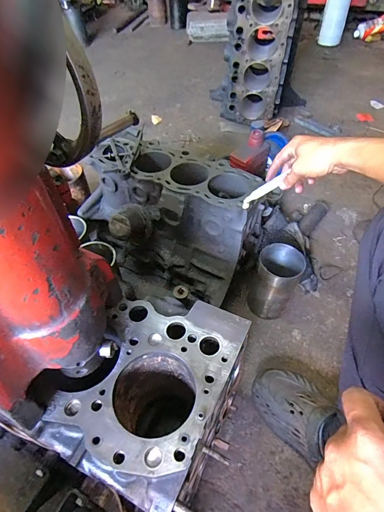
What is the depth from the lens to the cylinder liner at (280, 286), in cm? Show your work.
Edges: (290, 245), (256, 315)
Physical size across the line of sight ≈ 18.0 cm
Size in the image = sqrt((290 - 256)^2 + (315 - 245)^2) = 78 px
Focal length ≈ 320 px
Distance from the camera = focal length * physical size / size in the image = 320 * 18.0 / 78 = 73.8 cm
